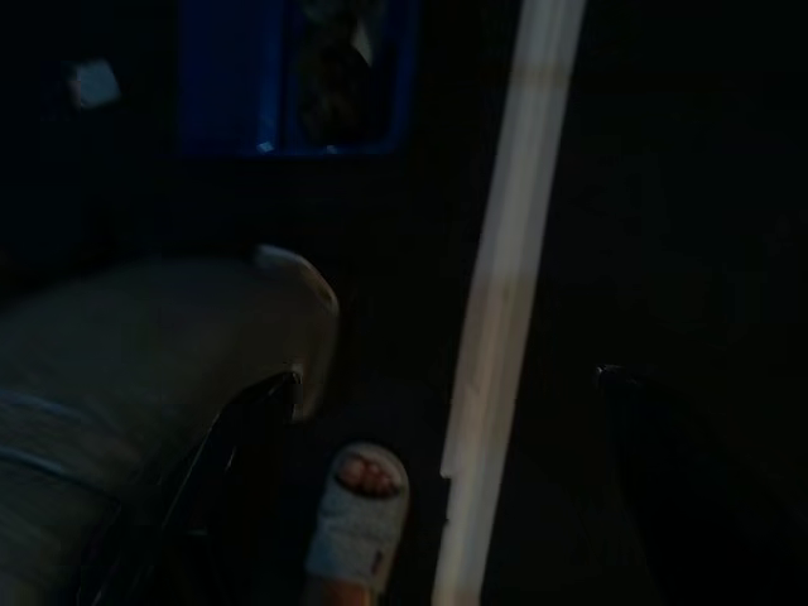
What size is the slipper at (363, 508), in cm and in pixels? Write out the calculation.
Physical size ~ 14.7 cm
Endpoints: (344, 579), (380, 447)
Apparent size = sqrt((380 - 344)**2 + (579 - 447)**2) = 137 px
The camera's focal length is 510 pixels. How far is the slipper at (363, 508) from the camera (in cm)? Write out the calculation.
Distance = focal length * physical size / apparent size = 510 * 14.7 / 137 = 54.7 cm
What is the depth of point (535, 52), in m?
0.559
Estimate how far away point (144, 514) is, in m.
0.068
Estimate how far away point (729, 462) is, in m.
0.072
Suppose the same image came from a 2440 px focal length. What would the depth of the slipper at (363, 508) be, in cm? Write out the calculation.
Distance = focal length * physical size / apparent size = 2440 * 14.7 / 137 = 261.8 cm
